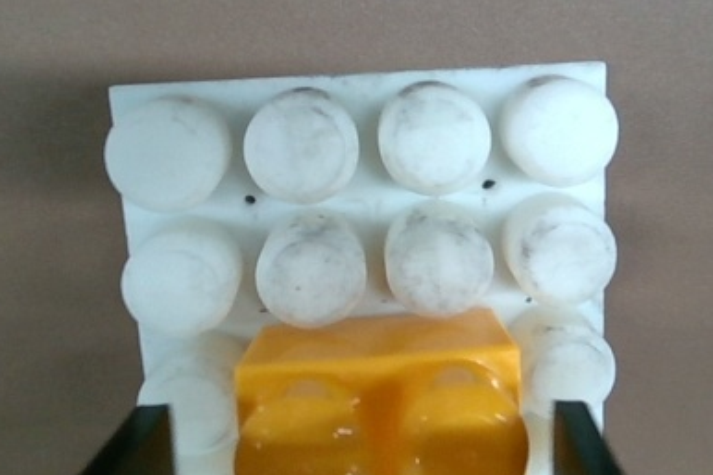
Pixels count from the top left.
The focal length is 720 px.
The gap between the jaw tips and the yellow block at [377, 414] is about 0.6 in.
